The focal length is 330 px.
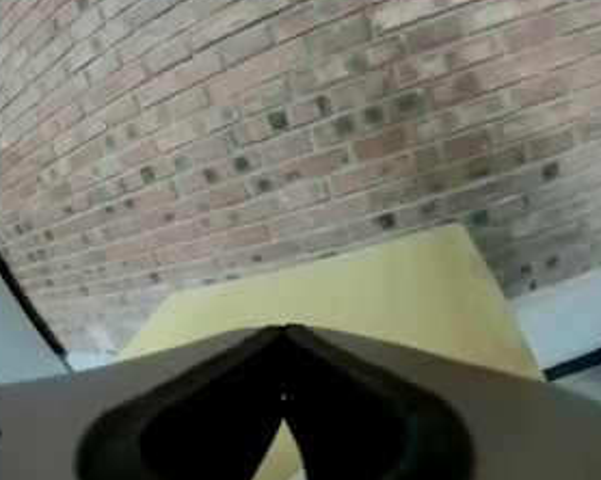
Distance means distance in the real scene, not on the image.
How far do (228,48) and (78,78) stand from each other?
1.431ft

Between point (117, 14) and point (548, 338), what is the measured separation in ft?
4.51

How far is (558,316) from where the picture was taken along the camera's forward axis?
2.524 feet

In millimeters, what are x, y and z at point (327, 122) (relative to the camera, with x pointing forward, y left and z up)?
(640, -58, 241)

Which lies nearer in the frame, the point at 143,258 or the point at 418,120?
the point at 418,120

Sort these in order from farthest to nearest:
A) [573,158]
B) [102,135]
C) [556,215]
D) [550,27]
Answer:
[102,135]
[556,215]
[573,158]
[550,27]

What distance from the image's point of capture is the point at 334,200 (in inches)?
28.75

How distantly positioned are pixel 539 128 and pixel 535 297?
0.44m

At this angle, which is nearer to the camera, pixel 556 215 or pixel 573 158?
pixel 573 158

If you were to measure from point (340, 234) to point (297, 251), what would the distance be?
4.70 inches

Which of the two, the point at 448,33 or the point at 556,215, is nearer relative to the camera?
the point at 448,33

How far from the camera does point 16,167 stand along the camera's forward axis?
855mm

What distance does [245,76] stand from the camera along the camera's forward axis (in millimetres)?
613

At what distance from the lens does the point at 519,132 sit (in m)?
0.59

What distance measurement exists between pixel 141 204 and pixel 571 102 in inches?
41.79

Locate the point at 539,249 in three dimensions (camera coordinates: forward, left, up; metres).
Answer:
(0.715, -0.580, -0.047)

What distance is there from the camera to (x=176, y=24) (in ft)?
1.87

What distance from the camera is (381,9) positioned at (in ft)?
1.66

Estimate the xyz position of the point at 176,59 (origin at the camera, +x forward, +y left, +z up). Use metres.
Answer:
(0.611, 0.276, 0.389)

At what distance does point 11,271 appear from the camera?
1.15 m

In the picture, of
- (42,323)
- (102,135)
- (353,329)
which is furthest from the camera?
(42,323)

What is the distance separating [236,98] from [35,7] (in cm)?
65.8

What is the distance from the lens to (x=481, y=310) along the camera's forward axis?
0.35 meters
